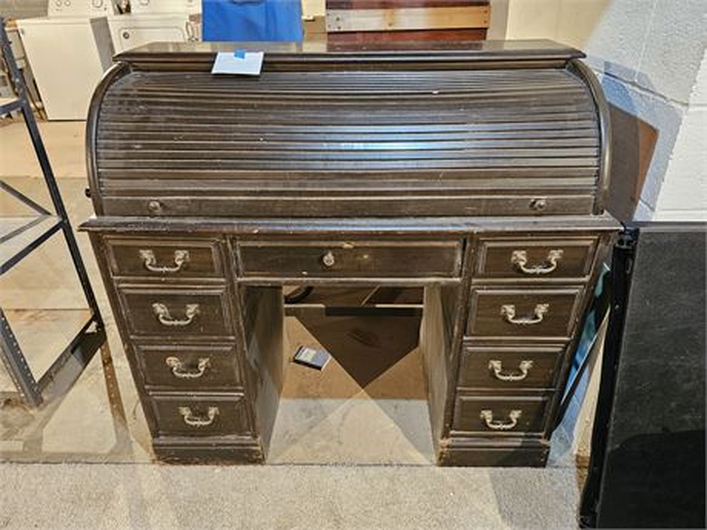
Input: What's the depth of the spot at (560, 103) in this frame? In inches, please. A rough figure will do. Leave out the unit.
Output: 60
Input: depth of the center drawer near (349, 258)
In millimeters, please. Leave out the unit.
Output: 1572
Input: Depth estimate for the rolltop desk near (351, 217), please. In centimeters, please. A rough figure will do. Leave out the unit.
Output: 153
